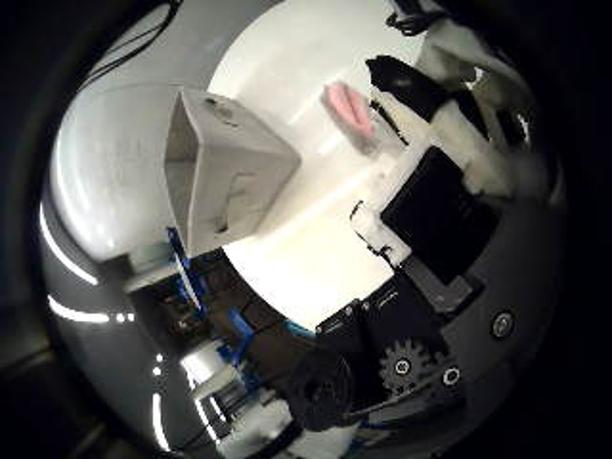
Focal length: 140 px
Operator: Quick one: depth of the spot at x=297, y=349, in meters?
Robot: 1.787 m
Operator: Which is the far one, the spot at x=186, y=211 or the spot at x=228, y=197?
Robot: the spot at x=186, y=211
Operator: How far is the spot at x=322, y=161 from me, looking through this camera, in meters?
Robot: 0.208 m
